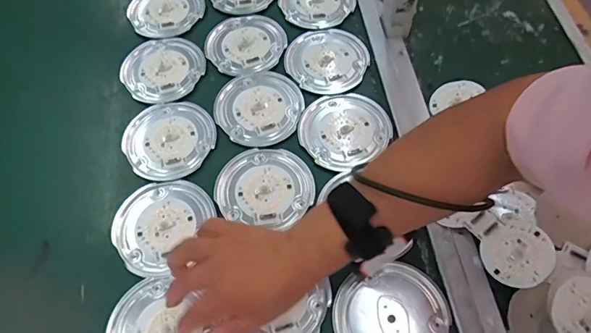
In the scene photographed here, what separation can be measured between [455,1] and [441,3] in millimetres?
21

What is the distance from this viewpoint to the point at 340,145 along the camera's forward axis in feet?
1.644

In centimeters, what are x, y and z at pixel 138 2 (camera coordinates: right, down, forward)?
(-21.9, -22.9, 61.2)

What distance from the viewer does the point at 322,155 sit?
498mm

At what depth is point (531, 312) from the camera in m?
0.399

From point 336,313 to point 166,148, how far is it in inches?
10.35

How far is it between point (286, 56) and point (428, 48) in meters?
0.182

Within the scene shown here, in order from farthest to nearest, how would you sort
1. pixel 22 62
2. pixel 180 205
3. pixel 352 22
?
pixel 22 62 > pixel 352 22 > pixel 180 205

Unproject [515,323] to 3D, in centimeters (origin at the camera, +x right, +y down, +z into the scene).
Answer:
(20.1, 14.3, 40.0)

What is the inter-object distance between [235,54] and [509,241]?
1.279 ft

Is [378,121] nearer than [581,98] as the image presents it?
No

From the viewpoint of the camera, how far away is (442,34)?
57.9cm

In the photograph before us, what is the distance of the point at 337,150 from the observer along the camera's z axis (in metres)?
0.499

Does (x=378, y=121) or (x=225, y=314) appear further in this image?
(x=378, y=121)

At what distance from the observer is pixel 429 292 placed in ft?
1.380

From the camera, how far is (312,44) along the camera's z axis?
56.5 cm

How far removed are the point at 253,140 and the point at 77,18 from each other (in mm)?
479

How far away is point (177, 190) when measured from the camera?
480mm

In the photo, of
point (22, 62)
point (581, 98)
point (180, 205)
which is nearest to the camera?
point (581, 98)

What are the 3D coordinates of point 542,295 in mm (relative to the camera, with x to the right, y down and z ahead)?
(224, 118, 399)

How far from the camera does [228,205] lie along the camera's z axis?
0.472 meters

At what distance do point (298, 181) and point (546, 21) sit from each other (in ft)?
1.315

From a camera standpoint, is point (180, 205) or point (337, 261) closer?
point (337, 261)
